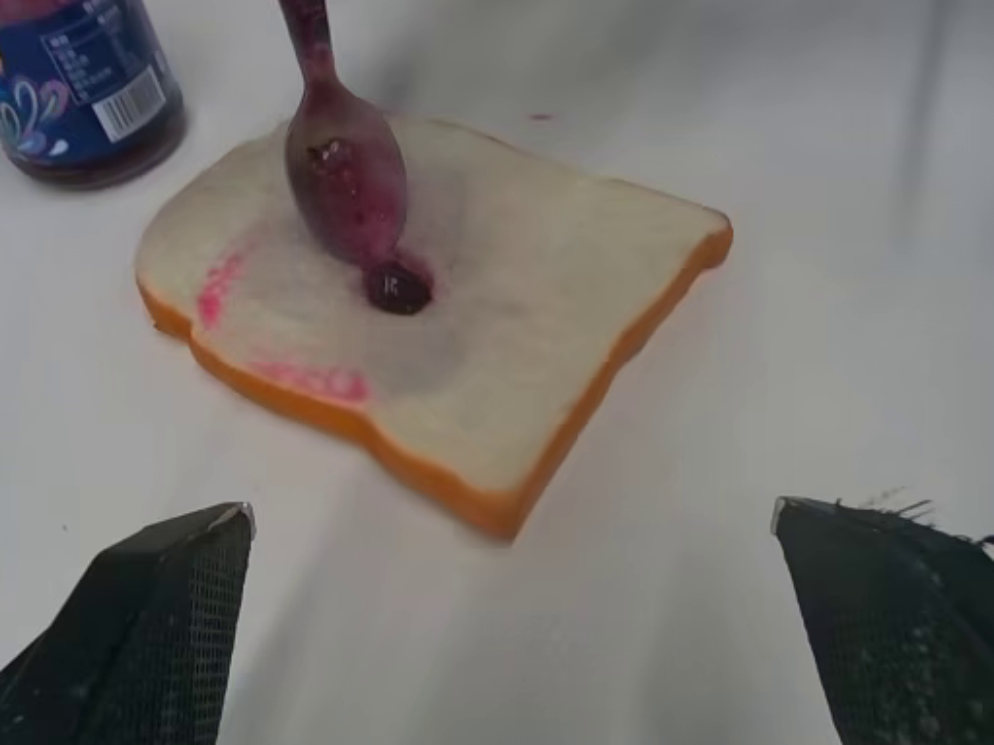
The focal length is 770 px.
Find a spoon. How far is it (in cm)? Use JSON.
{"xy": [343, 154], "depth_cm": 16.5}
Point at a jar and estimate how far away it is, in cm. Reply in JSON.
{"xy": [67, 70], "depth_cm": 20.6}
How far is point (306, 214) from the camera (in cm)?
18.2
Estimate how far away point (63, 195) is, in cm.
23.7
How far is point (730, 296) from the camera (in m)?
0.189
